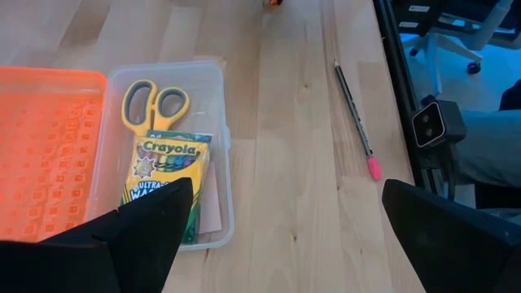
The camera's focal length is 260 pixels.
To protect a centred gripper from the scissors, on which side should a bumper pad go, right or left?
left
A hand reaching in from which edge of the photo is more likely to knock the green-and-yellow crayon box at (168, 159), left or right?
left
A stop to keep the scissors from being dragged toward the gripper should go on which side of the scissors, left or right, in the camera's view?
right
